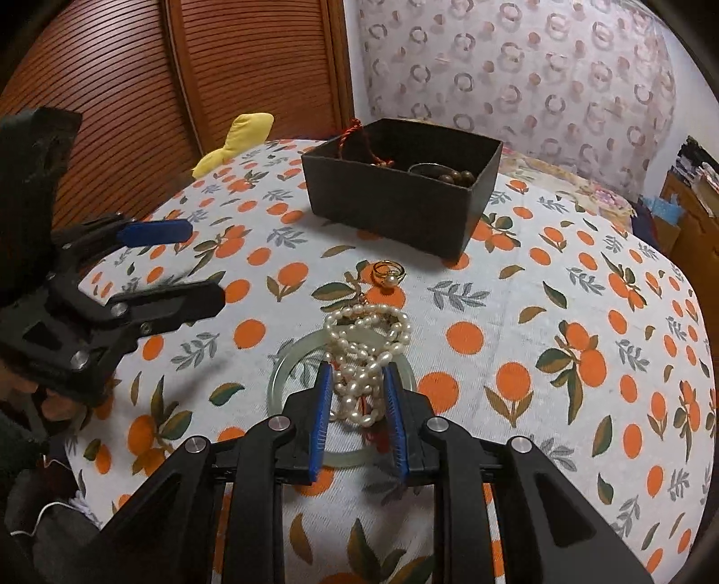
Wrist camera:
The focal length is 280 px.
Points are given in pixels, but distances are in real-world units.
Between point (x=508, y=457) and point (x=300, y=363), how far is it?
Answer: about 11.0 centimetres
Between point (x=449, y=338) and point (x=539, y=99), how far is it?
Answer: about 200.9 centimetres
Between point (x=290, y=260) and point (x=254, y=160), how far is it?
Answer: about 26.1 centimetres
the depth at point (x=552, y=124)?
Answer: about 119.7 centimetres
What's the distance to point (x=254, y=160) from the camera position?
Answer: about 35.1 centimetres
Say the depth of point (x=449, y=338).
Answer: about 14.4 centimetres
